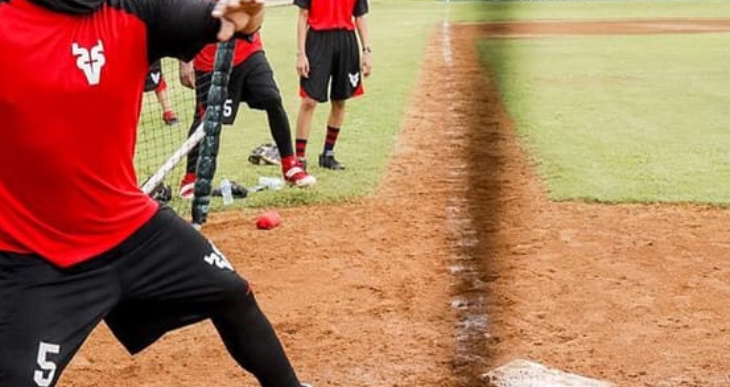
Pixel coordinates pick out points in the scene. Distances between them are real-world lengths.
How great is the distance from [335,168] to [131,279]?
606 cm

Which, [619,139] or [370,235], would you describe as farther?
[619,139]

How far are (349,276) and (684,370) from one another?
2169mm

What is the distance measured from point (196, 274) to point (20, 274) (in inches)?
19.6

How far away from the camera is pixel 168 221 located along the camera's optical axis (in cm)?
348

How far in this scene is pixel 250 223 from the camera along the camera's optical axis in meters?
7.25

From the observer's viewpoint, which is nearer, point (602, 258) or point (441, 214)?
point (602, 258)

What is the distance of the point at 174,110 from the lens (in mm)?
13008

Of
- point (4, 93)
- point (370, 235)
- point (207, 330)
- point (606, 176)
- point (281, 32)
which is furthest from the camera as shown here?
point (281, 32)

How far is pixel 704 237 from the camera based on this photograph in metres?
6.28

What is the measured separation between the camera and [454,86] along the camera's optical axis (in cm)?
1588

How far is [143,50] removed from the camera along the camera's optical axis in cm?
335

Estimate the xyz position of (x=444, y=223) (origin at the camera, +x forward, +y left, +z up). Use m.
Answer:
(7.09, -0.52, -0.20)

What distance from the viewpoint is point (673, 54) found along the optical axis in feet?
68.4

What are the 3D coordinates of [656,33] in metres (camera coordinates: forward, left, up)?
(27.95, -7.73, 4.26)

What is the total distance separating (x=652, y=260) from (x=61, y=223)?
11.6 feet

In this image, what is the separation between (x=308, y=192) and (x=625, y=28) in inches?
961

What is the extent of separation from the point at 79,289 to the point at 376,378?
1493mm

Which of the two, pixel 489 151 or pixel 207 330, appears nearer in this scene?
pixel 207 330

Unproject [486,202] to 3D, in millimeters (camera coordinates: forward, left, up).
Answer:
(6534, -740, -56)

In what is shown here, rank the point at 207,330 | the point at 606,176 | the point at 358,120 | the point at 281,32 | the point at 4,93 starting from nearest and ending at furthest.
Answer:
the point at 4,93 < the point at 207,330 < the point at 606,176 < the point at 358,120 < the point at 281,32

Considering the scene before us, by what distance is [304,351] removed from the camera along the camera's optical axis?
4.73 m

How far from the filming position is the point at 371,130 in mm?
11719
